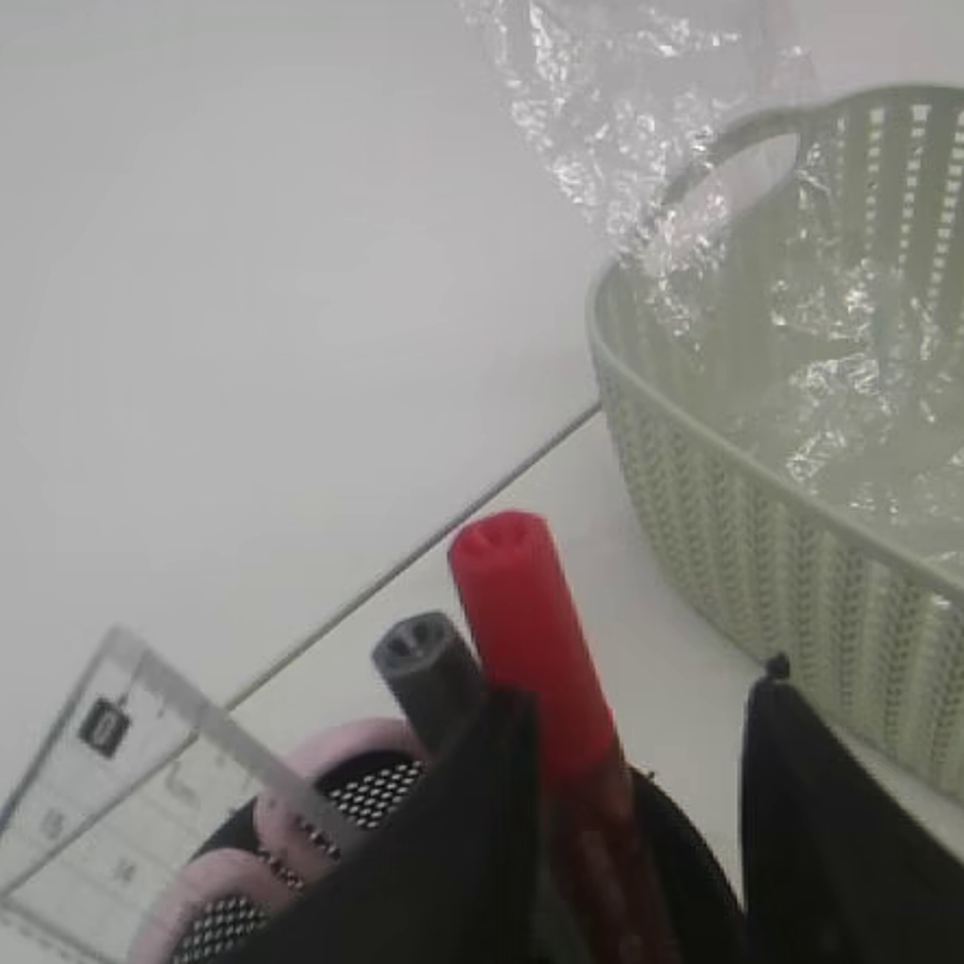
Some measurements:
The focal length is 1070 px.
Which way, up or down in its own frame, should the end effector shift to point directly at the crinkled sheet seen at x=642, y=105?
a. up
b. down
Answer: a.
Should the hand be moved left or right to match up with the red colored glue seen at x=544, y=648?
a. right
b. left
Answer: b.
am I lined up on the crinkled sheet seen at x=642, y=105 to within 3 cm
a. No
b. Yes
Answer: a.
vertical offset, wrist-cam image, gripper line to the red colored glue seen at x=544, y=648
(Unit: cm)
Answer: Up: 2.0 cm.
